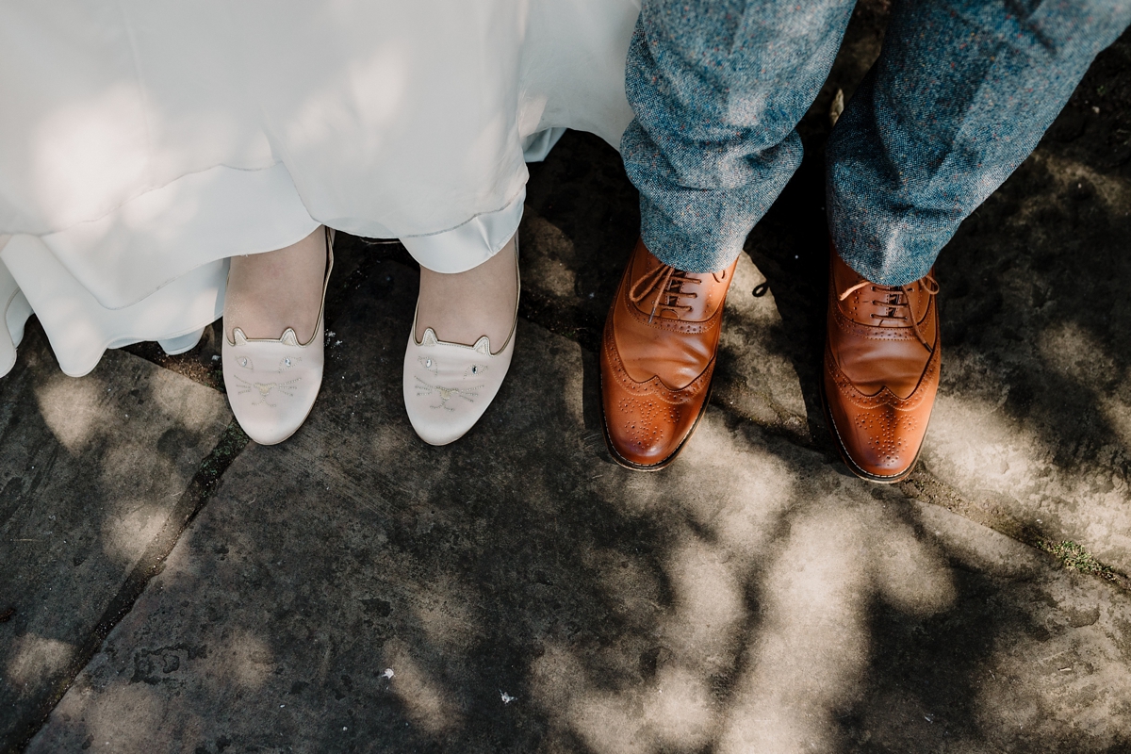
Grasp planning: width of the tan leather brogue shoe seen at <880, 371>? 3.8 inches
What's the distance from my viewpoint to the white cat-face flat shoe seen at <275, 375>? 28.7 inches
Please tell me the depth of the tan leather brogue shoe seen at <880, 371> as seen from the camera. 27.4 inches
Hey, how wide's the white cat-face flat shoe seen at <275, 375>? 3.8 inches
